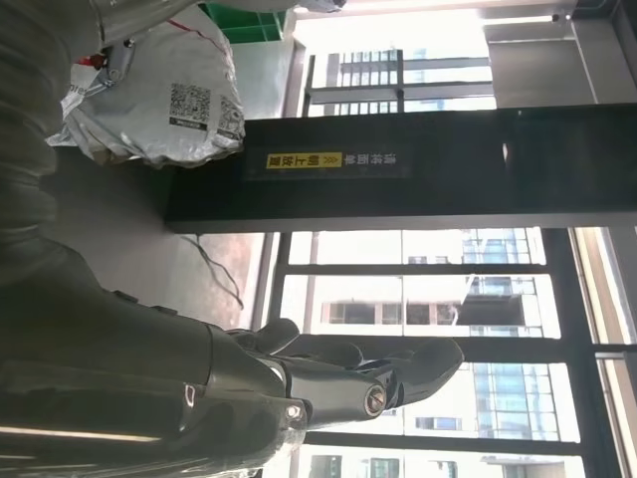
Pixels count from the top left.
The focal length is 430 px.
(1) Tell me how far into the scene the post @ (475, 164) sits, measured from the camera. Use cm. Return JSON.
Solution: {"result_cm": 48.6}
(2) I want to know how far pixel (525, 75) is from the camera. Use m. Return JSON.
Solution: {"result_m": 3.465}
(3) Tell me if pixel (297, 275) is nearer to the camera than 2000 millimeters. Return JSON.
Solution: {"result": false}
